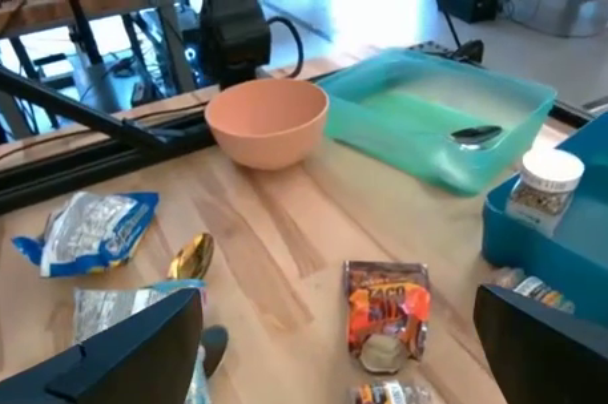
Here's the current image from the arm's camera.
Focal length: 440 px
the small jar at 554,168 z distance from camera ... 33.6 centimetres
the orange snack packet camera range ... 37.3 centimetres
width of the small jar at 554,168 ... 4.5 centimetres
